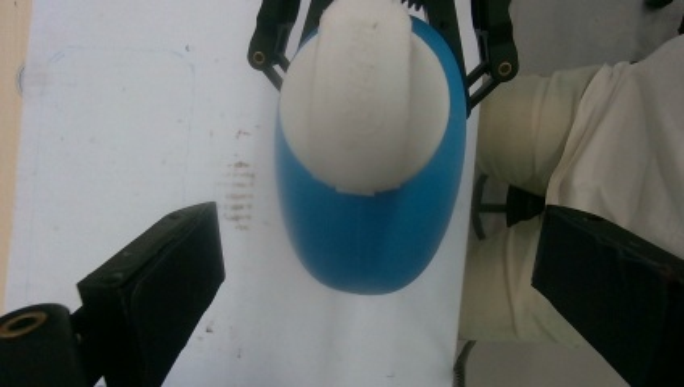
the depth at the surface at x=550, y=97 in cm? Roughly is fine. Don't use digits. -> forty-five centimetres
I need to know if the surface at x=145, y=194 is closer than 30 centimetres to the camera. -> no
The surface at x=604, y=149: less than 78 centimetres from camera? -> yes
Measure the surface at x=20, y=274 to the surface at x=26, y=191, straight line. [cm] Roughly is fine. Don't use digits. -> ten centimetres
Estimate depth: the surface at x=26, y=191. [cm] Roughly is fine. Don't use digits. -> forty centimetres
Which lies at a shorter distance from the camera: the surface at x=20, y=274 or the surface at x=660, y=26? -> the surface at x=20, y=274
